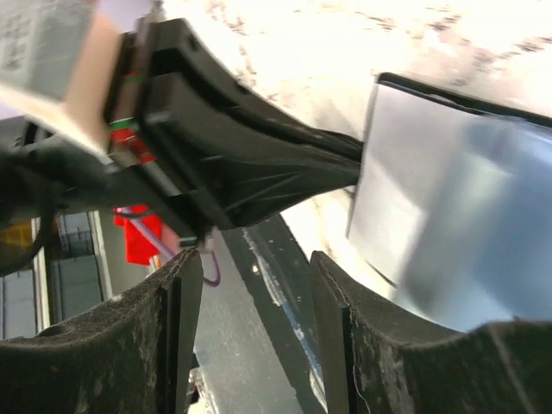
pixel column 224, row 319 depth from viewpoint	51 cm
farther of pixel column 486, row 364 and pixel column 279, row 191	pixel column 279, row 191
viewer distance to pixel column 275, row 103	30 cm
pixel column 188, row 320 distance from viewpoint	12 cm
